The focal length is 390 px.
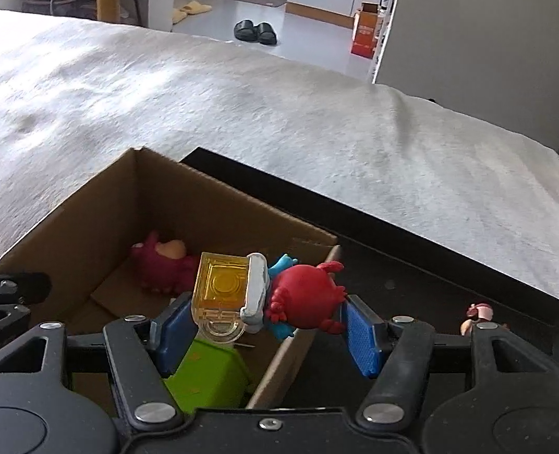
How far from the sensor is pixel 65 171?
14.41 inches

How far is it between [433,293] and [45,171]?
1.331ft

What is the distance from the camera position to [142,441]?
0.051 meters

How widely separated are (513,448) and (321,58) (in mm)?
2102

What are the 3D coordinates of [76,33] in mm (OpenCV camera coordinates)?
(-440, -417, 684)

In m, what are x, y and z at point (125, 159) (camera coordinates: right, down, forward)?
(-0.102, -0.044, 0.240)

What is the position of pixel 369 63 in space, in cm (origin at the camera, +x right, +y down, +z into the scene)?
(50.3, -90.1, 197.8)

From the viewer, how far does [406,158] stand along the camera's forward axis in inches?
19.47

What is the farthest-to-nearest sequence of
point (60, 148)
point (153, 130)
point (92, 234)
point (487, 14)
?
1. point (487, 14)
2. point (153, 130)
3. point (60, 148)
4. point (92, 234)

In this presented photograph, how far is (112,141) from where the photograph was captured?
0.421 m

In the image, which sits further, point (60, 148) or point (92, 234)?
point (60, 148)

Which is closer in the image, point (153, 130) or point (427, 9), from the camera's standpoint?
point (153, 130)

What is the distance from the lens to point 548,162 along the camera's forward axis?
0.546 m

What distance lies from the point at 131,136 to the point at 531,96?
1571mm

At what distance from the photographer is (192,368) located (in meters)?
0.196

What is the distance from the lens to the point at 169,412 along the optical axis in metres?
0.058

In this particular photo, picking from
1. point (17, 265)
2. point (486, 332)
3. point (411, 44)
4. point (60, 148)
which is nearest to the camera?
point (486, 332)

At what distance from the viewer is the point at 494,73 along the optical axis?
1.314 m

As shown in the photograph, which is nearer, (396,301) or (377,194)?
(396,301)

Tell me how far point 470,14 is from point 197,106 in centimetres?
127.0

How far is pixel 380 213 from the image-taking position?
0.406 m

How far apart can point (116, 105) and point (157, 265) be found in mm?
333

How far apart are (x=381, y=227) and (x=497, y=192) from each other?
0.800ft
